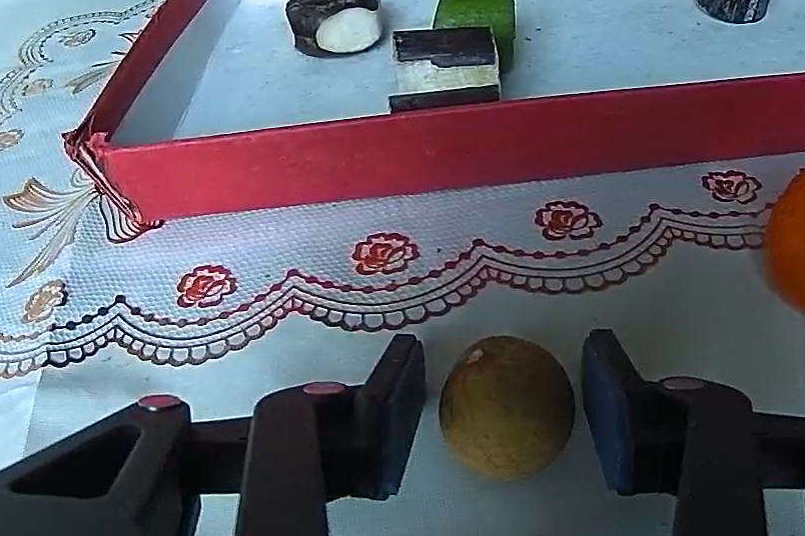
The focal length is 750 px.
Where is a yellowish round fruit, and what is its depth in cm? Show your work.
Position in the image: (508, 406)
Opposite edges: (454, 365), (559, 453)
Apparent size = √((559 − 454)² + (453 − 365)²) = 137 px
True size ≈ 2.7 cm
Depth = focal length × true size / apparent size = 750 × 2.7 / 137 = 14.8 cm
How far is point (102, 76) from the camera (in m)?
0.321
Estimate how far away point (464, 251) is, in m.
0.211
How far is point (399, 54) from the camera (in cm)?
23.6
